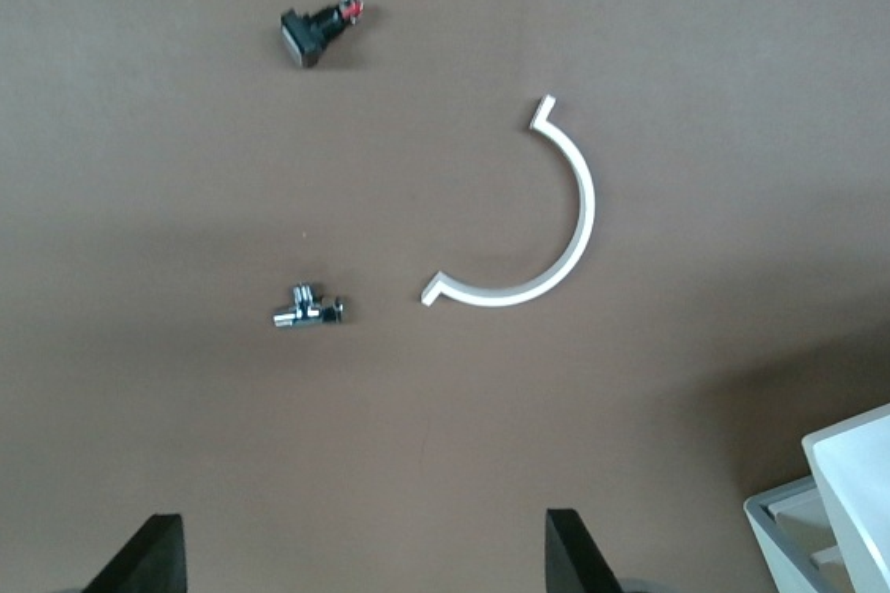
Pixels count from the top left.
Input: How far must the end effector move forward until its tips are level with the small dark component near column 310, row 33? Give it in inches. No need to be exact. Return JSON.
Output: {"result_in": 12}
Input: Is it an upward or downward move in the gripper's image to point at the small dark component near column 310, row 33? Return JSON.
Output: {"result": "up"}
